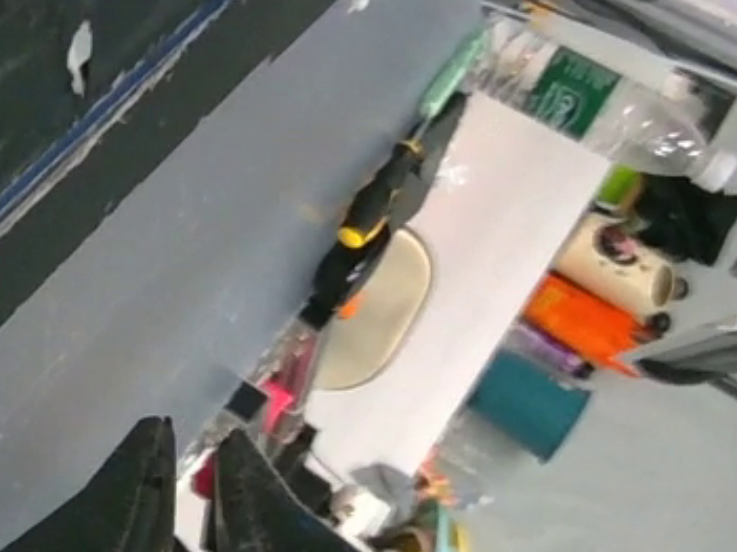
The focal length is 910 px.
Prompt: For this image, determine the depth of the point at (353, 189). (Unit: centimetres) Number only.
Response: 71.5

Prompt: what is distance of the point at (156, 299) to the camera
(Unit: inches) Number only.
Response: 17.5

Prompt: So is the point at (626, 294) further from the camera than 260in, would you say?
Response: no

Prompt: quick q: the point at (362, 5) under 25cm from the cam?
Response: no

